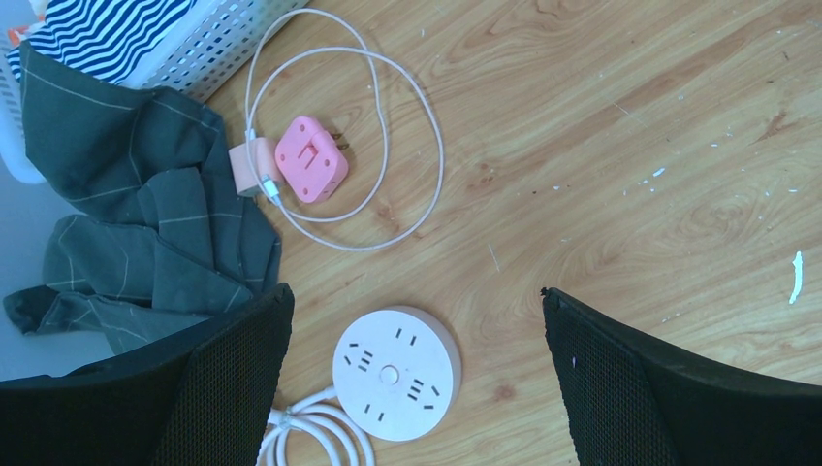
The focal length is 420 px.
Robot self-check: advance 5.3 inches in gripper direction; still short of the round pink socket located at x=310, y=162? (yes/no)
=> yes
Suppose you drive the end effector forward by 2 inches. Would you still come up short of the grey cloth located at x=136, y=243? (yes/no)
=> yes
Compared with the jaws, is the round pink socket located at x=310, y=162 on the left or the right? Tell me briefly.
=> Pretty sure it's left.
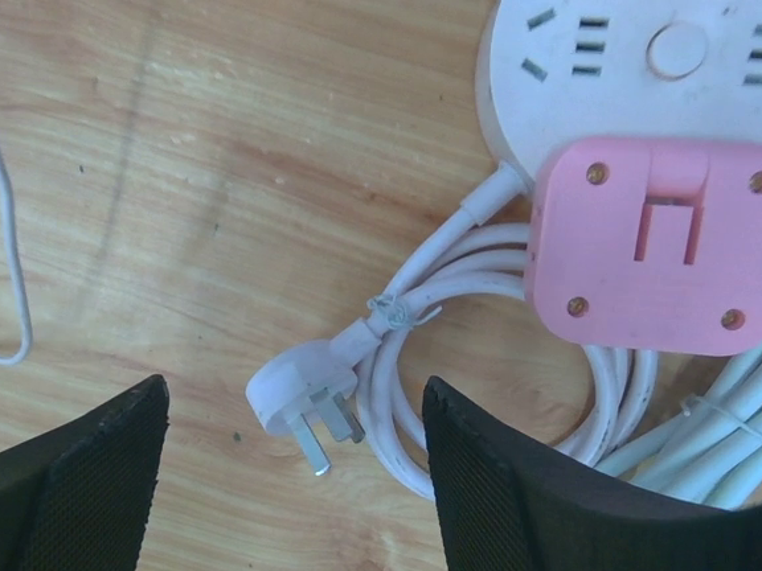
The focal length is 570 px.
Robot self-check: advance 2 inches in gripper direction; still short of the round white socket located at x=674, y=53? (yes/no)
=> yes
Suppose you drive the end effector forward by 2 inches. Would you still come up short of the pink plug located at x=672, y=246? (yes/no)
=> no
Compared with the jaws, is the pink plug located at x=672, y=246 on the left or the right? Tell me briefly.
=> Pretty sure it's right.
